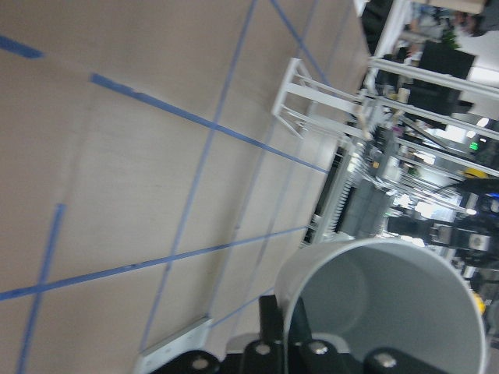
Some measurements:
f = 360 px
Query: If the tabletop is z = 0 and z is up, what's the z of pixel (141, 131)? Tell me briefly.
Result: Measured up from the tabletop, pixel (141, 131) is at 0.0 centimeters.
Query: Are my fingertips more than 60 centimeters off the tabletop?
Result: no
